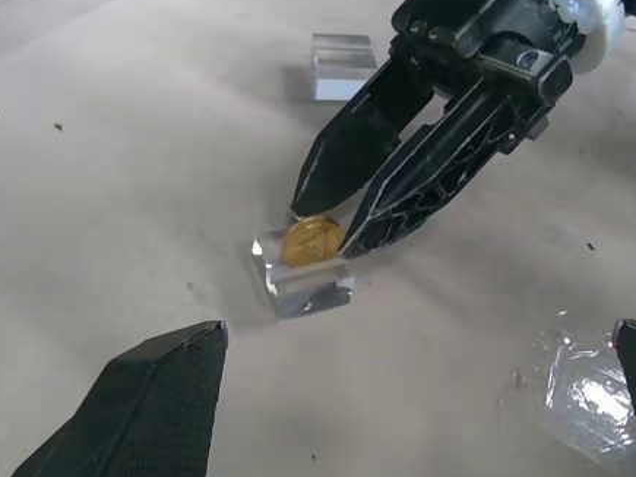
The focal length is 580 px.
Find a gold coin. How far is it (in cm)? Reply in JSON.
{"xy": [315, 240], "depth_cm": 21.1}
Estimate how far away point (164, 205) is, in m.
0.236
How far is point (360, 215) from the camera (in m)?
0.202
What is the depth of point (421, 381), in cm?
20.8
